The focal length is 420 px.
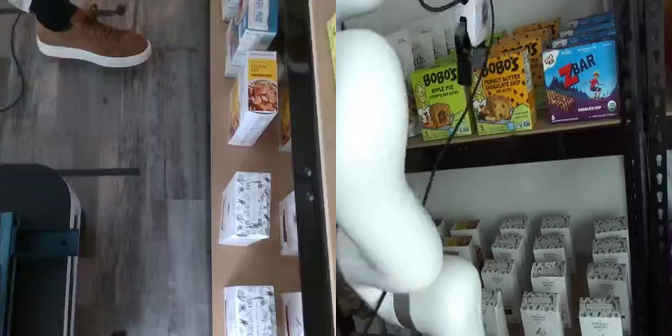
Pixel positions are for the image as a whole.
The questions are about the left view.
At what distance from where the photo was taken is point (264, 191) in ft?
2.660

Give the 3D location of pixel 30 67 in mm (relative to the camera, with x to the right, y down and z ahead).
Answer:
(-362, -264, 1115)

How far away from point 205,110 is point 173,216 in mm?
282

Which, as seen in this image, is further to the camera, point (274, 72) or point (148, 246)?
point (148, 246)

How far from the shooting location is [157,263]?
989 millimetres

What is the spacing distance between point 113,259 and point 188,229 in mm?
194

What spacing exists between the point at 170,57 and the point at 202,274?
1.849ft

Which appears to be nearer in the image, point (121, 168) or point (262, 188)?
point (262, 188)

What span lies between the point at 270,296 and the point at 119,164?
0.482m

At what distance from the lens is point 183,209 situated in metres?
1.020

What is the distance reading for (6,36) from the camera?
3.733 ft

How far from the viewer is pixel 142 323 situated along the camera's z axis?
3.149ft

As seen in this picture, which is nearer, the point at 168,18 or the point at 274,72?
the point at 274,72

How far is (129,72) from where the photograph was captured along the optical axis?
1.113 m

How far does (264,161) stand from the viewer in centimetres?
98.6

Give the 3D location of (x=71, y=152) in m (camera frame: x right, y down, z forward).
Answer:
(-0.241, -0.038, 1.055)

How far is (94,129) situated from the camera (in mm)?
1071
